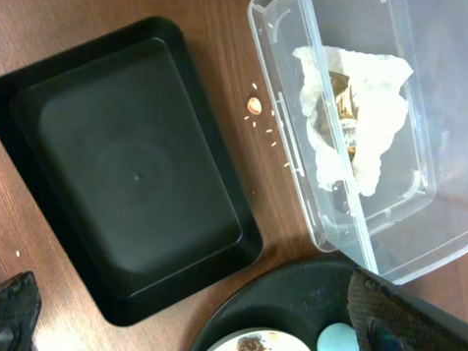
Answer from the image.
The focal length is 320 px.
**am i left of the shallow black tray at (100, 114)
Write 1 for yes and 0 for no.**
0

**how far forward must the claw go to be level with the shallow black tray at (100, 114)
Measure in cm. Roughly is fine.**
About 25 cm along the axis.

